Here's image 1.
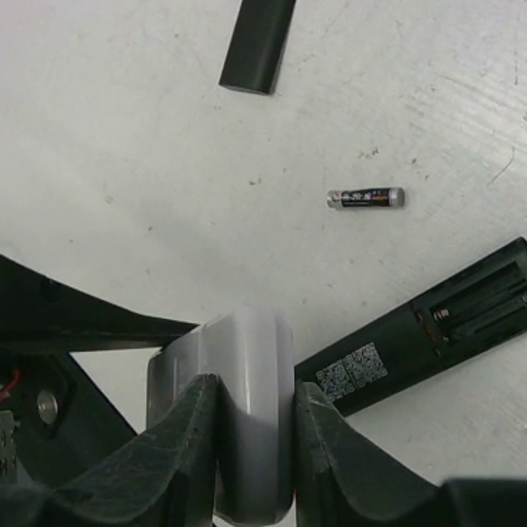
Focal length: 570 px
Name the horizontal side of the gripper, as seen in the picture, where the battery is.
right

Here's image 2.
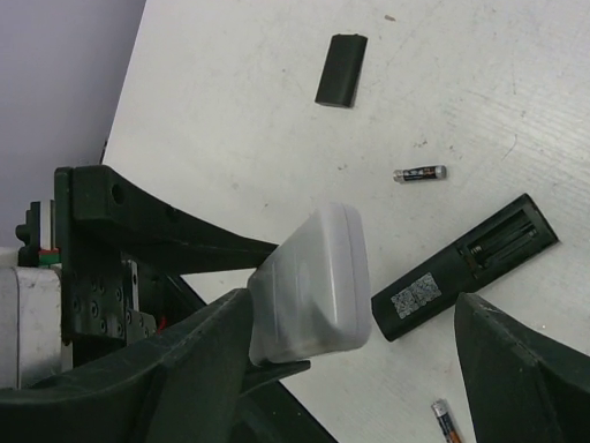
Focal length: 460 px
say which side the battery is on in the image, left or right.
right

